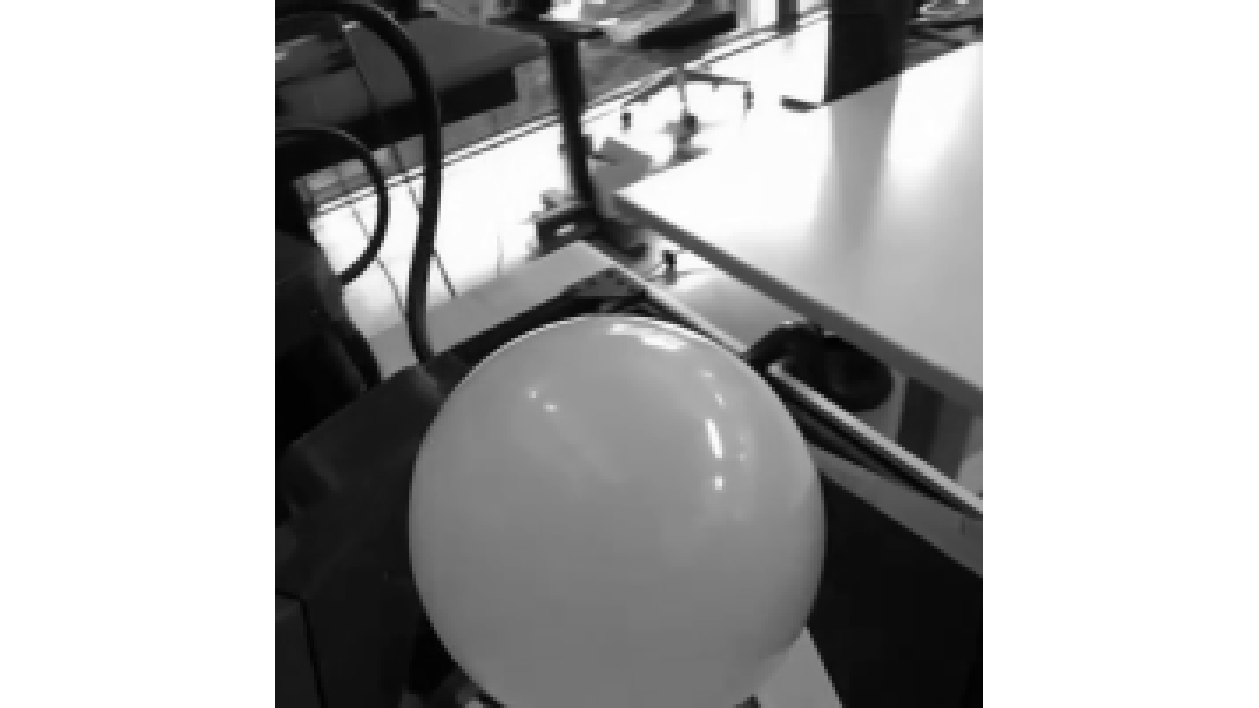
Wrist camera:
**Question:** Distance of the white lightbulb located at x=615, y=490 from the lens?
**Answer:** 7.5 cm

